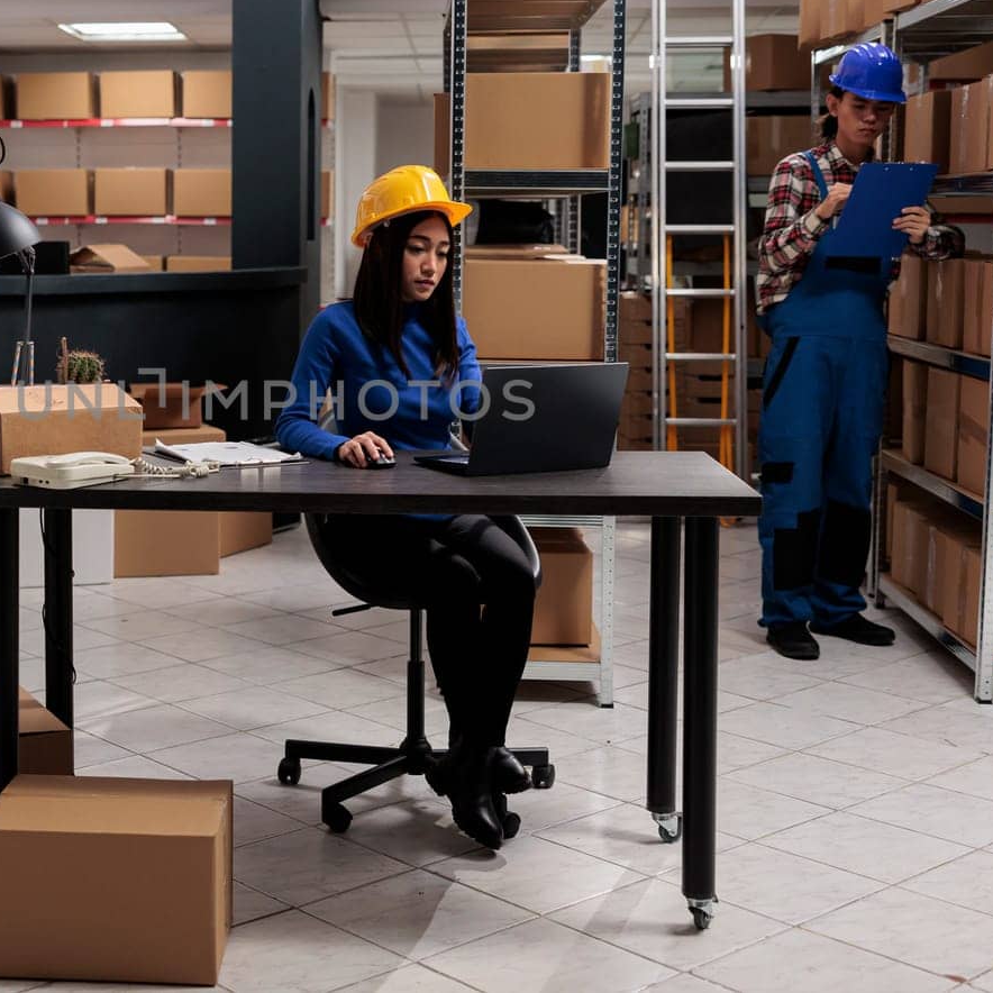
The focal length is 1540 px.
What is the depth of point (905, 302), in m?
5.266
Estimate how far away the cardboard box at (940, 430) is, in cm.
490.6
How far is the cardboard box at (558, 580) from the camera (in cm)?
448.4
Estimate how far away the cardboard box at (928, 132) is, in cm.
502.0
